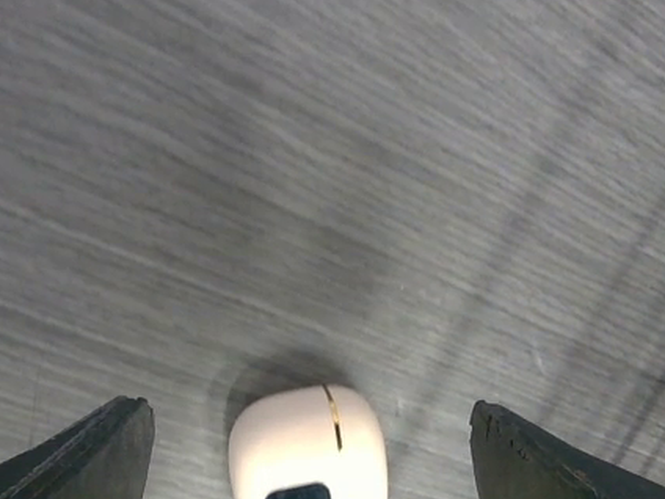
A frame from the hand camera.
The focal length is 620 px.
how much distance between gripper fingers and the white charging case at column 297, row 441 -> The fingertips are 20mm from the white charging case.
